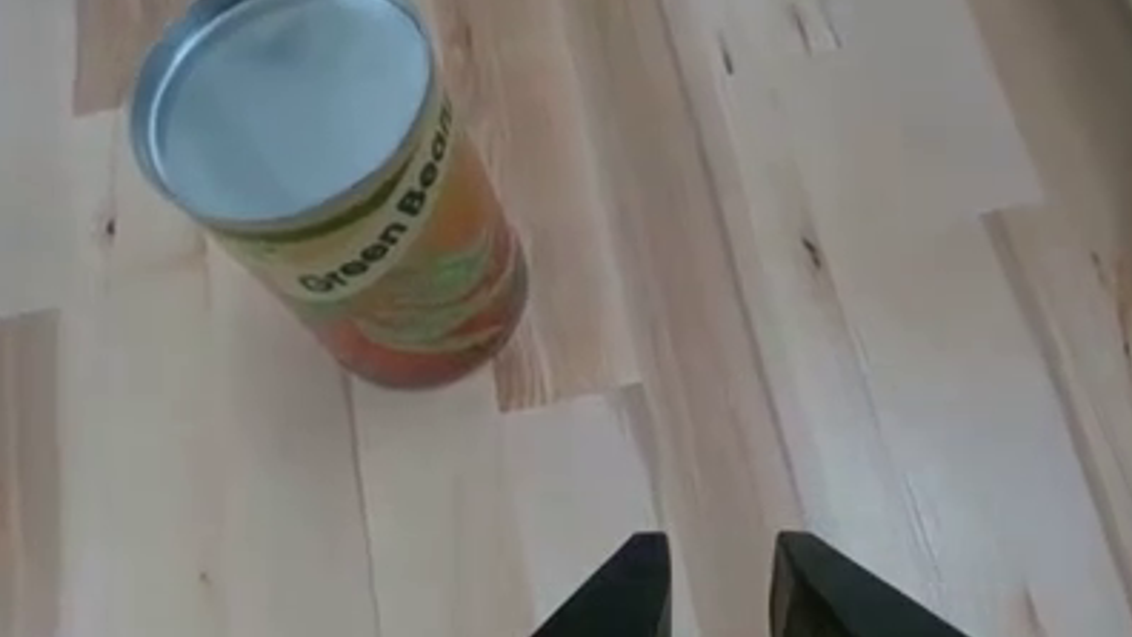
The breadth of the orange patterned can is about 5.9 centimetres.
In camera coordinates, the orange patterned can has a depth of 19.3 centimetres.
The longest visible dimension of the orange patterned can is 11.2 centimetres.
